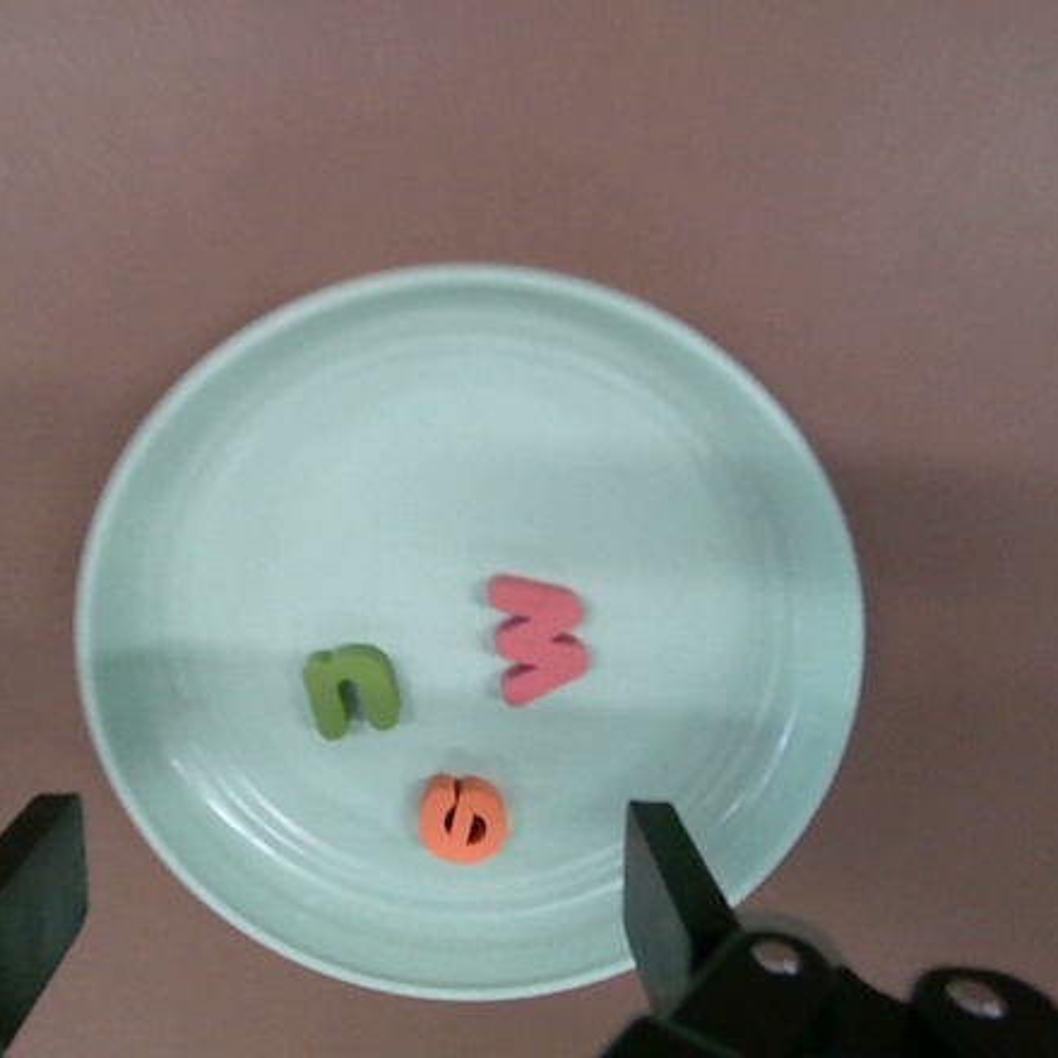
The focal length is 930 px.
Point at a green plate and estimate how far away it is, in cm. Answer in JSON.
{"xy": [414, 434], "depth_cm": 24.0}
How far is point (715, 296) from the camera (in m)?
0.236
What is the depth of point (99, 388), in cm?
24.8
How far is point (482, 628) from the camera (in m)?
0.253
